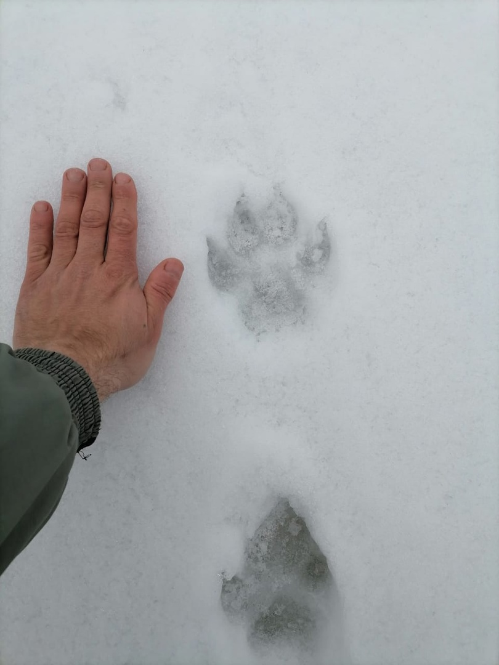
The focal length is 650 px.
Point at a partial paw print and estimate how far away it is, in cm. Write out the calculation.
Pixel: (282, 585)
Opposite edges: (282, 645), (283, 499)
Size in pixels = √((283 − 282)² + (645 − 499)²) = 146 px
Physical size ≈ 12.9 cm
Depth = focal length × physical size / size in pixels = 650 × 12.9 / 146 = 57.4 cm
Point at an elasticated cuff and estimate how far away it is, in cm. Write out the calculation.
Pixel: (71, 388)
Opposite edges: (40, 348), (98, 433)
Size in pixels = √((98 − 40)² + (433 − 348)²) = 103 px
Physical size ≈ 7.9 cm
Depth = focal length × physical size / size in pixels = 650 × 7.9 / 103 = 49.9 cm
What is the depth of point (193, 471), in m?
0.575
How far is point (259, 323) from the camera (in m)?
0.575
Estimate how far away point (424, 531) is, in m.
0.572
